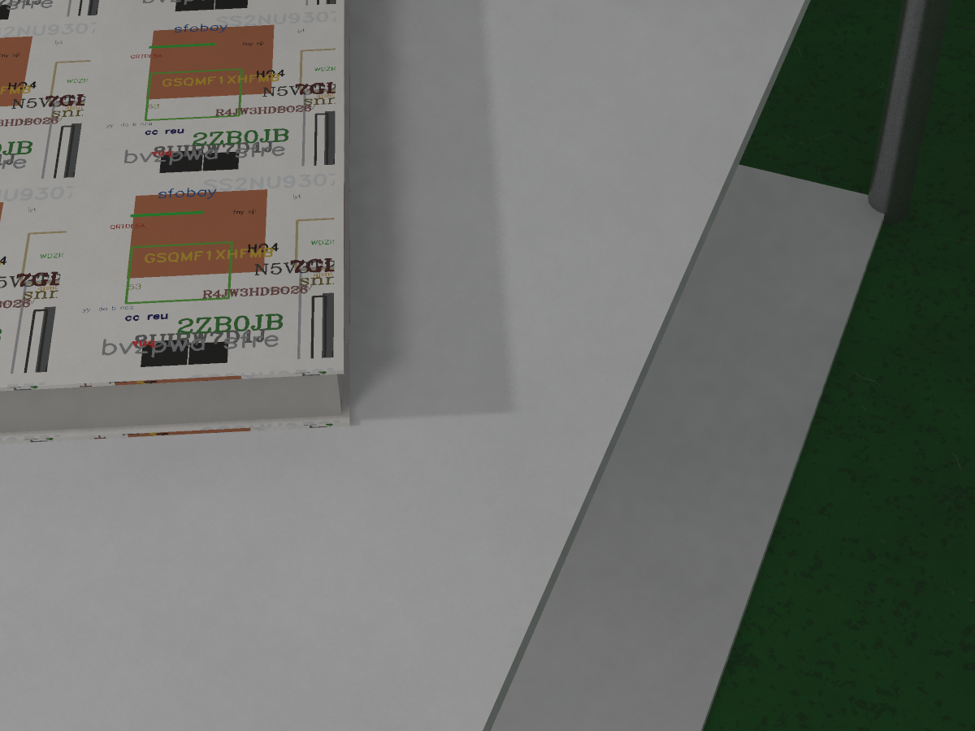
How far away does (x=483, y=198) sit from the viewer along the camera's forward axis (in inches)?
16.31

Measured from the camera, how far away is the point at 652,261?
40.0 cm

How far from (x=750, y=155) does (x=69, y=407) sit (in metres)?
0.564

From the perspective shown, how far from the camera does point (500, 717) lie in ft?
2.229

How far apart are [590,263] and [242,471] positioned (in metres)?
0.088

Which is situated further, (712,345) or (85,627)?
(712,345)

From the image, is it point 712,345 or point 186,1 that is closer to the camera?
point 186,1

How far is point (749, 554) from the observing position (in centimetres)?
72.5

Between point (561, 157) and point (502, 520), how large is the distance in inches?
3.98

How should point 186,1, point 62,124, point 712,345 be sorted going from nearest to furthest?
point 62,124, point 186,1, point 712,345

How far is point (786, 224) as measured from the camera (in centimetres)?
84.4

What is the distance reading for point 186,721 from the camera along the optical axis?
1.078ft

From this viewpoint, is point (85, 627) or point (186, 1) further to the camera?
point (186, 1)

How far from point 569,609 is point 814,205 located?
0.803 feet

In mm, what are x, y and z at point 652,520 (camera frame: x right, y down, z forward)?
(64, 60, 736)

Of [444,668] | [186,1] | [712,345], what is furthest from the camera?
[712,345]

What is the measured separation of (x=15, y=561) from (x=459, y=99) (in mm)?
152

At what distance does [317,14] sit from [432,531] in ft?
0.453

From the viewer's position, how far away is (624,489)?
29.40 inches

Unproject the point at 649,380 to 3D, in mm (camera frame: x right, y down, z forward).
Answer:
(67, 6, 784)

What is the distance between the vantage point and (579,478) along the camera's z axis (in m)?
0.362

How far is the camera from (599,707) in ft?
2.235

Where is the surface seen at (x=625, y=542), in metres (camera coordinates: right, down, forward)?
(0.053, 0.068, 0.730)
